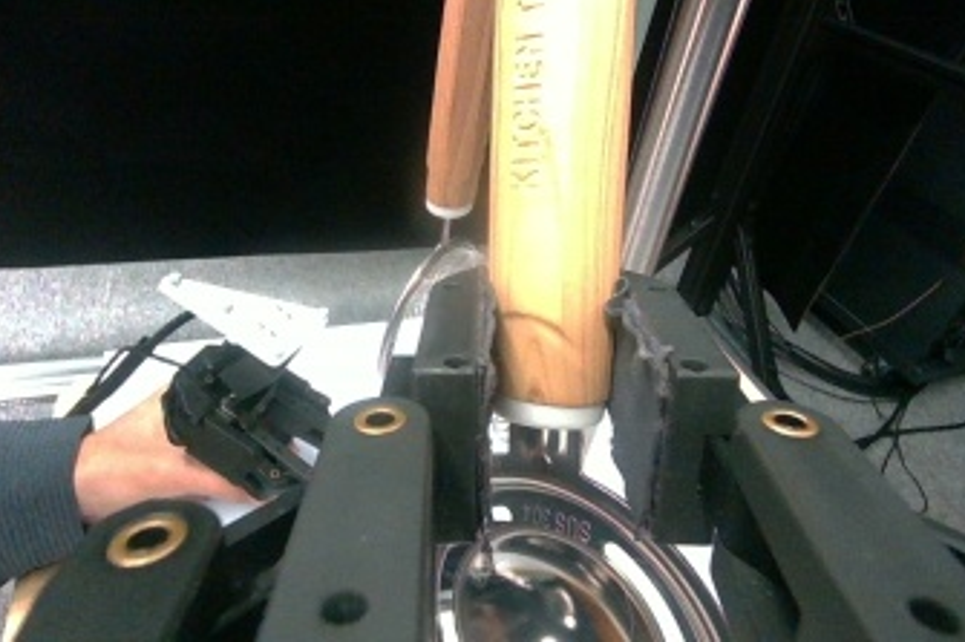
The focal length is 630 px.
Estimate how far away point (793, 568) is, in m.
0.055
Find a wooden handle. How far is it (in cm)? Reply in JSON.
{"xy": [566, 24], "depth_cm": 9.3}
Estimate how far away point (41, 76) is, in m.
1.022
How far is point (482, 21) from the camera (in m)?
0.178
